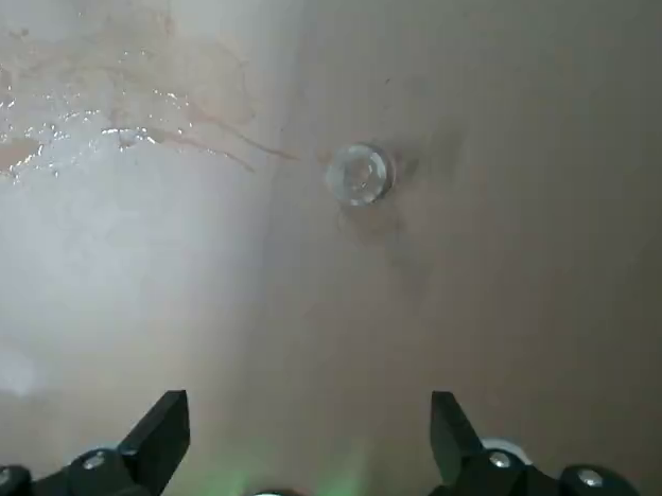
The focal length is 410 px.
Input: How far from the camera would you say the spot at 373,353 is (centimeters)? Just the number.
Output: 62.9
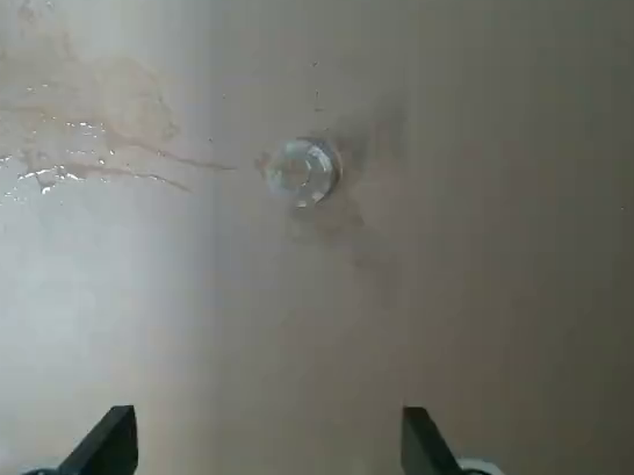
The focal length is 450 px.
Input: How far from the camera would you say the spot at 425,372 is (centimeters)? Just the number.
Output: 61.9
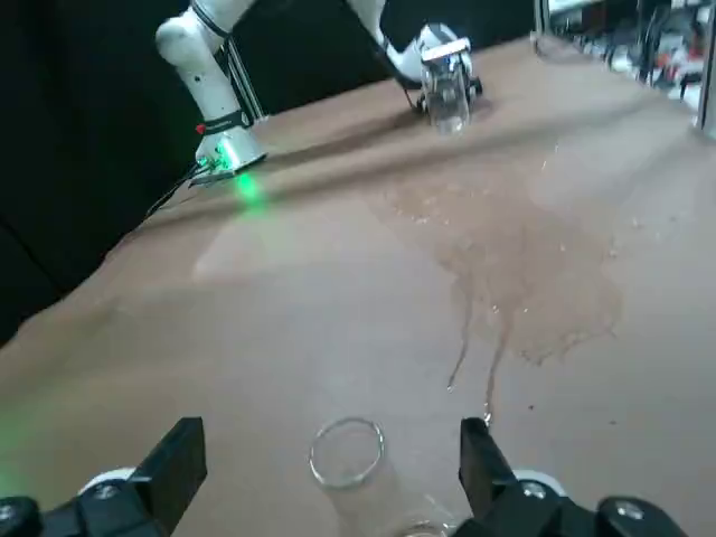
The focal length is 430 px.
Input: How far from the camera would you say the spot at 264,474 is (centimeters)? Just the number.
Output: 36.5
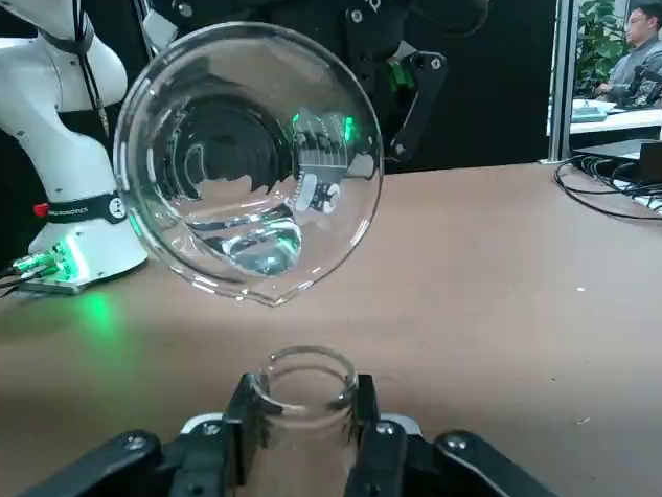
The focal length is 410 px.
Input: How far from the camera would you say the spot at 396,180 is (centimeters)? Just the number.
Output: 119.9
